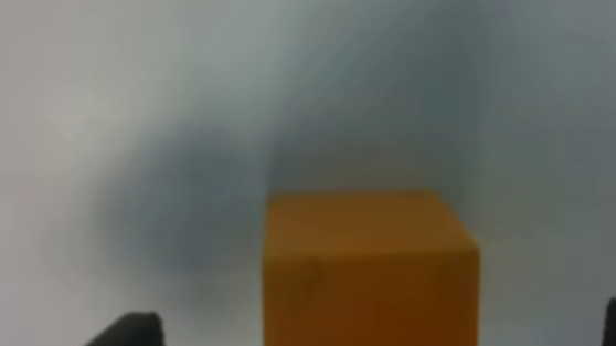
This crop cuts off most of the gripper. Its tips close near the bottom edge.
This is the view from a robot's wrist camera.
* **range to the orange block @ <371, 273> from gripper tips (inches):** 0.6
